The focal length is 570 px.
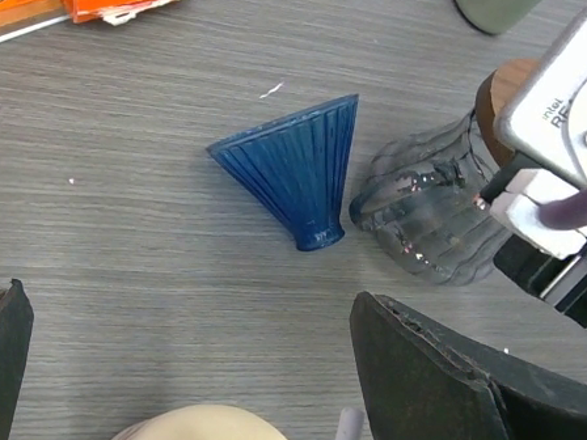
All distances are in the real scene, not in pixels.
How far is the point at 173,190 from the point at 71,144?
0.068m

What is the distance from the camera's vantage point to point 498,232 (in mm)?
350

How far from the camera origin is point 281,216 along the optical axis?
0.345 m

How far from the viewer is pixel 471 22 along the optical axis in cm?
52.7

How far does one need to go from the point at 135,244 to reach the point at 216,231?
0.171 ft

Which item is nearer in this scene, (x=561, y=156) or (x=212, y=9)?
(x=561, y=156)

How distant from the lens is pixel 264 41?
426 mm

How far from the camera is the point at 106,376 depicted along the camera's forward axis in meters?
0.290

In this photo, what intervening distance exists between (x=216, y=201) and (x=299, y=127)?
0.232 feet

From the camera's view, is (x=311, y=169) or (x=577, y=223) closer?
(x=577, y=223)

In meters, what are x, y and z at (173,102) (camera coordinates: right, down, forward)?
(-0.081, -0.078, 0.373)

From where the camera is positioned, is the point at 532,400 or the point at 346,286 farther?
the point at 346,286

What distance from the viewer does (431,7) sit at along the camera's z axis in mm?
517

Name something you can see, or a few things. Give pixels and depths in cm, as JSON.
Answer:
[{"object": "blue ribbed cone", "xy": [292, 165], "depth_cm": 33.4}]

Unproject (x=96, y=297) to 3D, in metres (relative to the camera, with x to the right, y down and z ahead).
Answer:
(-0.110, 0.044, 0.303)

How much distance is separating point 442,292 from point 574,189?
255mm

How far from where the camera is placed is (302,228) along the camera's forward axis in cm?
34.7

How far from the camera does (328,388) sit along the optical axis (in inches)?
13.42
